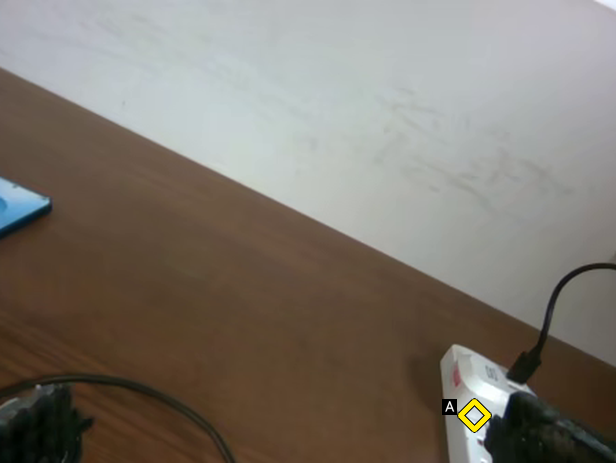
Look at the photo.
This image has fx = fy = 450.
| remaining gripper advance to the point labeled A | 0.20m |
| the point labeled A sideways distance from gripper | right by 0.14m |
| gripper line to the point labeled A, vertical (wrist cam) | down by 0.20m |
